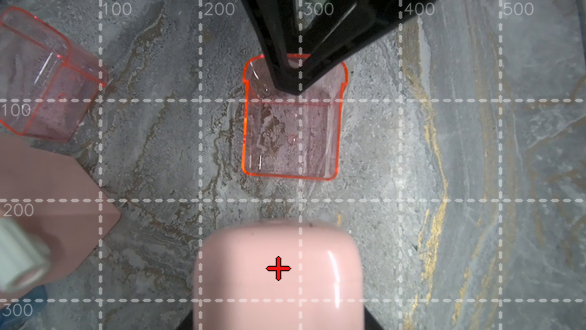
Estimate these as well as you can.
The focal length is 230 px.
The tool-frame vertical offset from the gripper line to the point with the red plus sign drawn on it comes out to 3.7 cm up.
